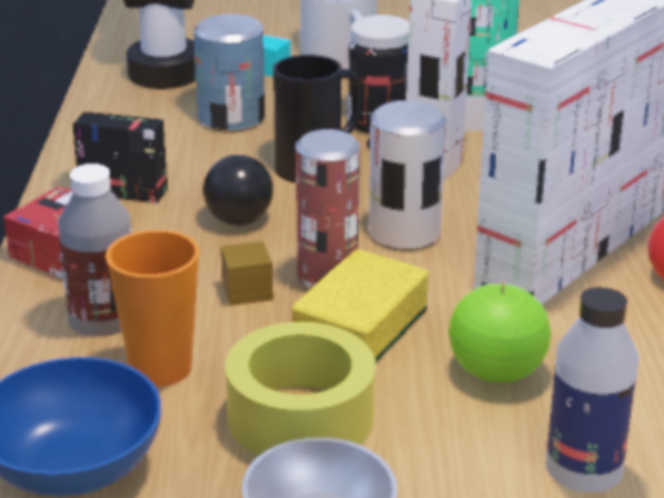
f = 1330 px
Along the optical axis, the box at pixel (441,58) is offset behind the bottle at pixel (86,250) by 0.23 m.
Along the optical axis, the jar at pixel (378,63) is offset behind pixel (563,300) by 0.23 m.
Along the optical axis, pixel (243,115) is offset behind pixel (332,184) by 0.32 m.
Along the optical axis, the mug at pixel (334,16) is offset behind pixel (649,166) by 0.32 m.
